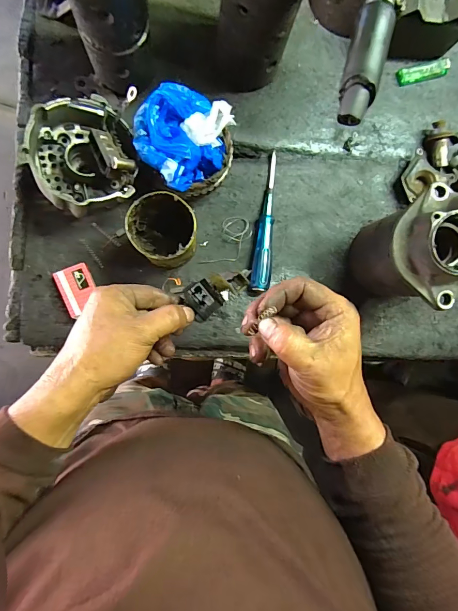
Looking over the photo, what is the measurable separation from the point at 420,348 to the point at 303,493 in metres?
0.33

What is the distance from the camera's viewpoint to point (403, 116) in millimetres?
527

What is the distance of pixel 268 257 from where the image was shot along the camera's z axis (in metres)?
0.49

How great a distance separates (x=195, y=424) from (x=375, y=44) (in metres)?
0.35

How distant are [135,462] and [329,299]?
0.20 metres

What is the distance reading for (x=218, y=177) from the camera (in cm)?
46.0

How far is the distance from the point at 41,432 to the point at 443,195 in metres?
0.45

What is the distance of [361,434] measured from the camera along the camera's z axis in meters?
0.29

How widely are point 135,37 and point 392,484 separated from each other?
1.683 feet

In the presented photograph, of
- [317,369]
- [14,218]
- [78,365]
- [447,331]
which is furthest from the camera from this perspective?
[447,331]

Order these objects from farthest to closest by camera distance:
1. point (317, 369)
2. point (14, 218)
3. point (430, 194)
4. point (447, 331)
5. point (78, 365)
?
1. point (447, 331)
2. point (14, 218)
3. point (430, 194)
4. point (78, 365)
5. point (317, 369)

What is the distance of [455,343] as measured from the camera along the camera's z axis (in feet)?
1.74

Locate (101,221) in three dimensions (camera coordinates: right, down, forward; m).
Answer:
(-0.177, -0.117, 0.500)

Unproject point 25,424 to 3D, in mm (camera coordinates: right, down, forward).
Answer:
(-150, 87, 268)

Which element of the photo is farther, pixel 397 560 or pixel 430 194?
pixel 430 194

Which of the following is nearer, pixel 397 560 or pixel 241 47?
pixel 397 560

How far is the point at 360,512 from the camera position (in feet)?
0.98

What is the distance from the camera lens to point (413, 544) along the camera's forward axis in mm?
282

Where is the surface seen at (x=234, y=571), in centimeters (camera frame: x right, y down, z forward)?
(0.3, 15.7, 21.5)

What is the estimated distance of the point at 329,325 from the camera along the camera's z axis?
0.28 m

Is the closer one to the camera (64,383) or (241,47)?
(64,383)

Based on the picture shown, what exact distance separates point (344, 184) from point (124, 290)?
1.179 ft

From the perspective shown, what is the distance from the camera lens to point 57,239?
482 millimetres
